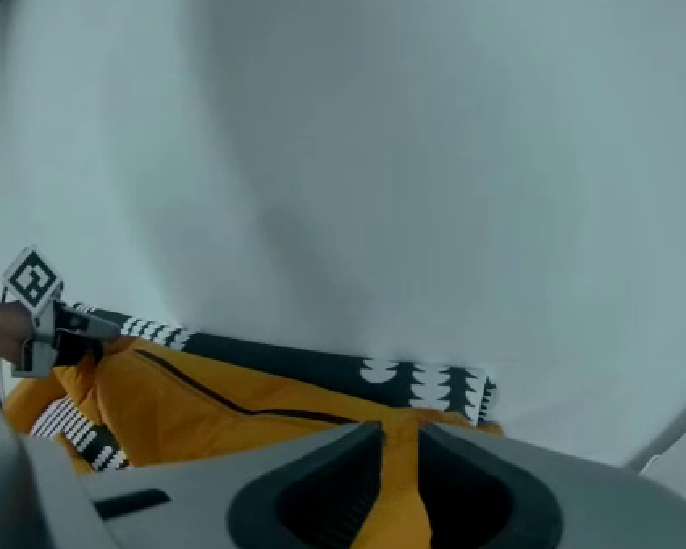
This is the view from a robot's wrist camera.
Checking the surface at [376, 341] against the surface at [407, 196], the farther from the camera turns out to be the surface at [376, 341].
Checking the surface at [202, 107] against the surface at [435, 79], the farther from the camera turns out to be the surface at [202, 107].
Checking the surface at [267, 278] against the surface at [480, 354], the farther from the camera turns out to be the surface at [267, 278].
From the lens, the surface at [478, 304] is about two hundred twenty-four millimetres away.
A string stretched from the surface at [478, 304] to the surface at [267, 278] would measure two hundred fifty-seven millimetres.
